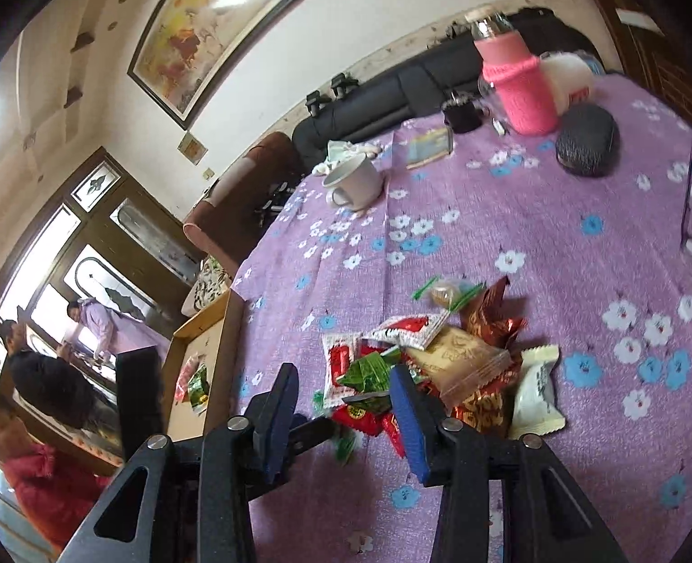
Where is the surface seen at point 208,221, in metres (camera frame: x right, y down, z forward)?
(-0.732, -0.331, 1.330)

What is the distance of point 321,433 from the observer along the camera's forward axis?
183 millimetres

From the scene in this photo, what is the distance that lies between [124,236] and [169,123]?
4.634 ft

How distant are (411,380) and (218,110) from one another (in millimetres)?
2400

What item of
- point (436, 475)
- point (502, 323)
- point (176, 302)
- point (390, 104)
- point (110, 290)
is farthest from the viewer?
point (176, 302)

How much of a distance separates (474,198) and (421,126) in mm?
316

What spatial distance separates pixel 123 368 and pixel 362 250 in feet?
0.94

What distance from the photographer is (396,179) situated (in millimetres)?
402

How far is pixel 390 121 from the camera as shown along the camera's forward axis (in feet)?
4.18

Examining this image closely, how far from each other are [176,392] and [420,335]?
0.42 metres

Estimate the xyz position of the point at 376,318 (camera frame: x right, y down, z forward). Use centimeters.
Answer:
(2.9, 3.5, 25.9)

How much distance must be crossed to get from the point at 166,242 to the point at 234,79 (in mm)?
2208

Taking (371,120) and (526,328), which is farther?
(371,120)

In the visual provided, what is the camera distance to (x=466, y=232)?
0.25 metres

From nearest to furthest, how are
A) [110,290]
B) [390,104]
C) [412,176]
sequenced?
[412,176]
[390,104]
[110,290]

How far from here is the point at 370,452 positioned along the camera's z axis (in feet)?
0.57

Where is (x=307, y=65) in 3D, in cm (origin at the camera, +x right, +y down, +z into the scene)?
(-23.2, -136.2, 134.2)

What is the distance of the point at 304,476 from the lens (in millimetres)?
188

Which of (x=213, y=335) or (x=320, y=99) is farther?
(x=320, y=99)

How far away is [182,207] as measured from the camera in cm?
292.6

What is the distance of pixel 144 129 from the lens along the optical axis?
1.99m

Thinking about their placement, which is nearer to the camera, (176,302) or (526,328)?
(526,328)

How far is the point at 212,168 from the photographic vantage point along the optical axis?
229.0 cm
